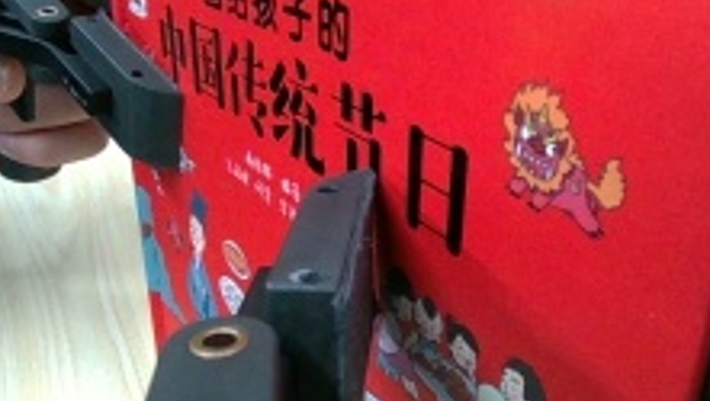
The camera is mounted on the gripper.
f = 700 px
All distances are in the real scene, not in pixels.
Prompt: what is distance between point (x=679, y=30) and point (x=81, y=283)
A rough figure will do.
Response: 342 mm

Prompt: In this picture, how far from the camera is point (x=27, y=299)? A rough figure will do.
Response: 354 mm

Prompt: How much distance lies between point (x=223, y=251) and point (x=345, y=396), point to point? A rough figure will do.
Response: 107 mm

